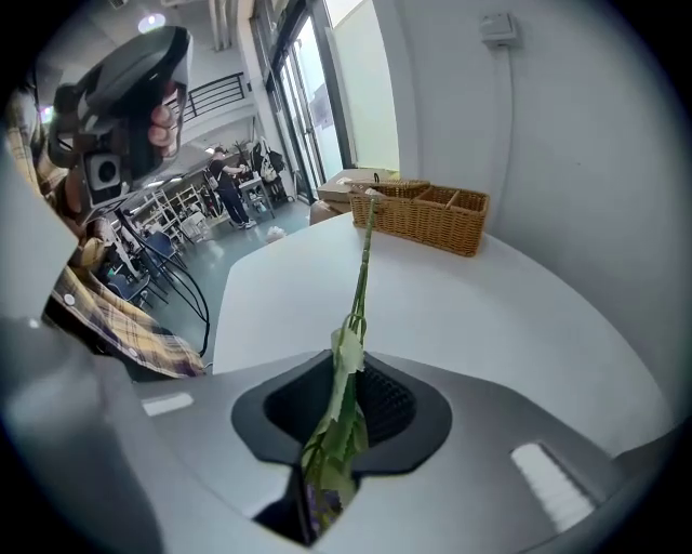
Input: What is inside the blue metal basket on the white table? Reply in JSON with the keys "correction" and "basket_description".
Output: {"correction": "The basket is not blue metal, and no contents are clearly visible in it.", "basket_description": "brown woven basket with dividers"}
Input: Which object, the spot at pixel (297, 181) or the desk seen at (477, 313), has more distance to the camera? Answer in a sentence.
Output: The spot at pixel (297, 181) lies farther out.
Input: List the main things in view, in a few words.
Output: Gripper, green plant stem, white table, woven basket, cardboard box, handheld device, people
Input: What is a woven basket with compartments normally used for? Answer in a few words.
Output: Storing and sorting small items
